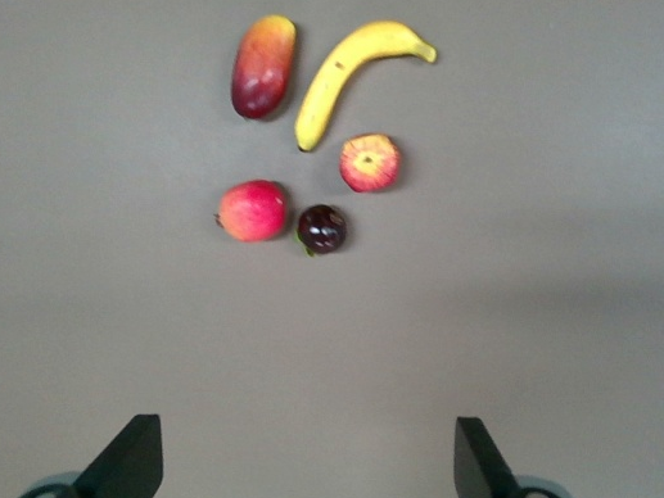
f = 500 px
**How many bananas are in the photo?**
There is one banana.

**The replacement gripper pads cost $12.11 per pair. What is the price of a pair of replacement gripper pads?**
A pair of replacement gripper pads costs $12.11.

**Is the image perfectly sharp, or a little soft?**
The image is a little soft, though the objects are still easy to make out.

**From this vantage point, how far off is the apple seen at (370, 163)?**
554mm

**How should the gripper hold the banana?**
Gently, around the middle

